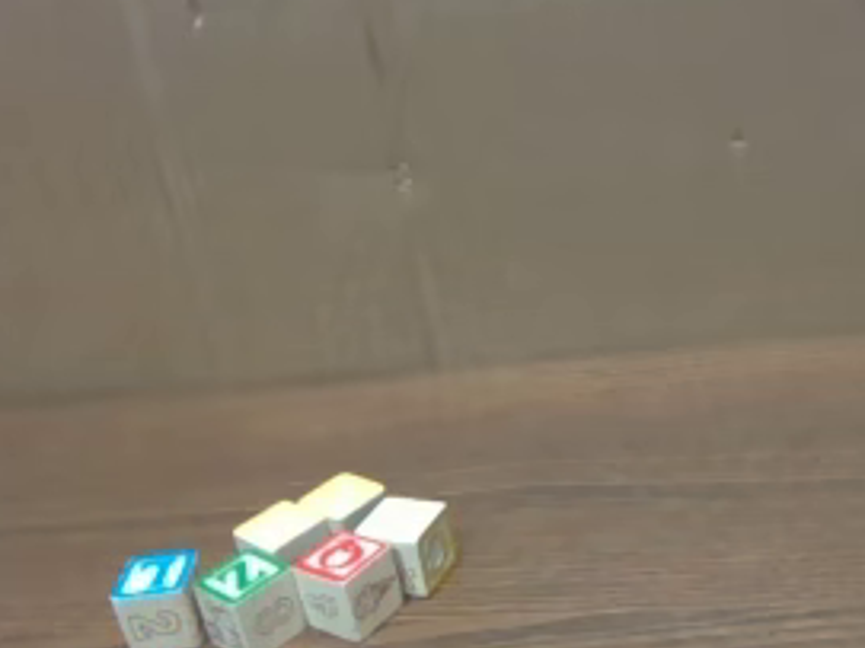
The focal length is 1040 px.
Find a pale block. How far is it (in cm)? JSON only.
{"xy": [346, 572], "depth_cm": 41.0}
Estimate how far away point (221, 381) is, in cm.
68.7
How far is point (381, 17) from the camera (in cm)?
56.6
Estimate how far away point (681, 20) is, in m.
0.543
